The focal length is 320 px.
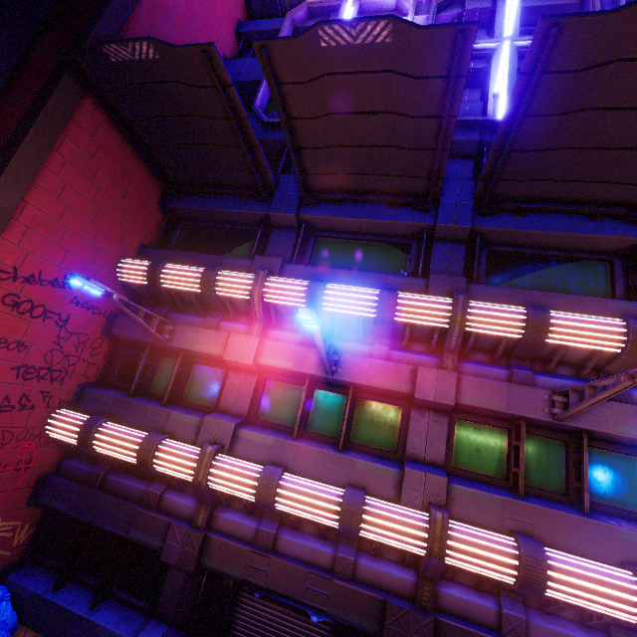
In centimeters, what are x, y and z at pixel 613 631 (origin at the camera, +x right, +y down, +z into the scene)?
(539, 572, 582)

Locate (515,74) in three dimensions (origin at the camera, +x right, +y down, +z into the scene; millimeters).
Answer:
(5873, -7300, 9516)

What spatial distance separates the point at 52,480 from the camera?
852 cm

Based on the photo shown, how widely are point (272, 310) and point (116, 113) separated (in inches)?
271

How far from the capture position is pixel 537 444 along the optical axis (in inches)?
287

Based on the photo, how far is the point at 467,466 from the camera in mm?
7410

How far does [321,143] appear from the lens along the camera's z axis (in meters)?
8.23

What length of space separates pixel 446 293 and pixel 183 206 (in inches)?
352

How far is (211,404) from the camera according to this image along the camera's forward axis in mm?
9109

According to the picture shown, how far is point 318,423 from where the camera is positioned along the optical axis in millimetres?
8367

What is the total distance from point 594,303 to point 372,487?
6624 millimetres

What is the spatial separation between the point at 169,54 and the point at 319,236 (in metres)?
5.58

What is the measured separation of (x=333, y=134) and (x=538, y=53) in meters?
4.18

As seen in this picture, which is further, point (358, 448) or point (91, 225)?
point (91, 225)

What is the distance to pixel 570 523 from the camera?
6160 millimetres

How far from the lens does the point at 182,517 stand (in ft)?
25.7

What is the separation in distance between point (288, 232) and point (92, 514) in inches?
365

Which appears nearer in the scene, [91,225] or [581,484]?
[581,484]

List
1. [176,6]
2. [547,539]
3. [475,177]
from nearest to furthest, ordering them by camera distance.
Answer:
[547,539] < [475,177] < [176,6]

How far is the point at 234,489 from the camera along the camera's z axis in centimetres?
709

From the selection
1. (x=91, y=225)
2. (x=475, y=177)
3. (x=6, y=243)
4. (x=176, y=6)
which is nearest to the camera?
(x=6, y=243)

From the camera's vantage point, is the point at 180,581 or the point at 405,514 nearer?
the point at 405,514

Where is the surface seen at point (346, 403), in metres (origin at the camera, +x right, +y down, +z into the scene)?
(0.73, 2.20, 8.23)
